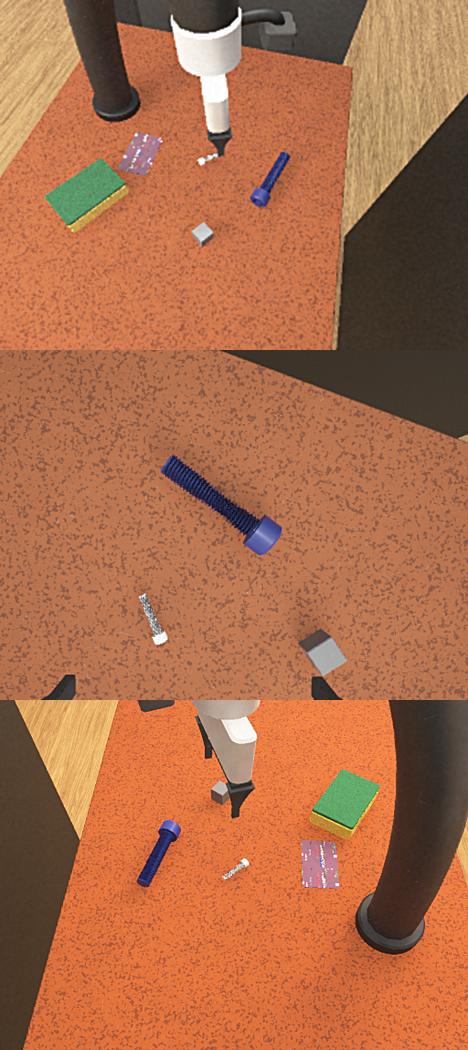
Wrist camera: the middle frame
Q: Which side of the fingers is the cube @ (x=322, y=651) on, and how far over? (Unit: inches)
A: 4 inches to the right.
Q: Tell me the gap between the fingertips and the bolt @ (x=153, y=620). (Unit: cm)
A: Around 14 centimeters.
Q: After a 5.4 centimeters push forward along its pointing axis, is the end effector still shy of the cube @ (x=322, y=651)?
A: Yes.
